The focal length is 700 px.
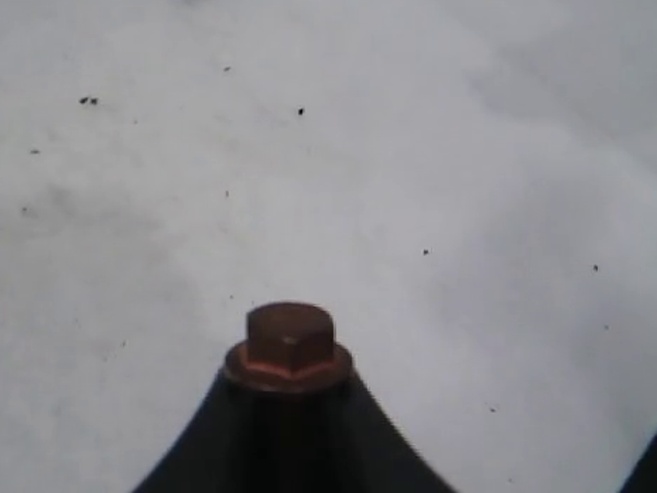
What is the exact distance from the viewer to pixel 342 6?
1.288 feet

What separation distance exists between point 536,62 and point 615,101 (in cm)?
4.8

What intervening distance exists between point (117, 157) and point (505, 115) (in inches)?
8.05

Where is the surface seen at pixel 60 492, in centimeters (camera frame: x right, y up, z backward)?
(-9.9, -9.1, -25.6)

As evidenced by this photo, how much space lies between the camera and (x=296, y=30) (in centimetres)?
37.8

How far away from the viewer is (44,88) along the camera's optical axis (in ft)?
1.082

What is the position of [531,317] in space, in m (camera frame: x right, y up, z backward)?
(0.093, -0.032, -0.330)

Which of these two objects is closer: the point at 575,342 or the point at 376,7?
the point at 575,342

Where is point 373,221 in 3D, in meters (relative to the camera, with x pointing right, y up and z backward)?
(0.022, 0.012, -0.336)

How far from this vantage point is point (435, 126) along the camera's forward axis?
1.208 ft

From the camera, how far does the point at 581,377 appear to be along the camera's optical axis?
1.055 feet

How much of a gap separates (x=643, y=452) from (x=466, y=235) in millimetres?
118

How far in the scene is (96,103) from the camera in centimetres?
33.2

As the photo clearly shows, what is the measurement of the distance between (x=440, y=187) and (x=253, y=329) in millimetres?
261

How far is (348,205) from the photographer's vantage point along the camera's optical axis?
33.6 centimetres

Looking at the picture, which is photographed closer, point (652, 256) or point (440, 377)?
point (440, 377)

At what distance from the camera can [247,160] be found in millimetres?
336

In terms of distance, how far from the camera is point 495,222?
0.349 metres

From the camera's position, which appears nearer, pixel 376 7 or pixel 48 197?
pixel 48 197

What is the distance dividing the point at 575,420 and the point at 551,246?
0.084 m

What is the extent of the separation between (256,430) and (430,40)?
1.098 feet
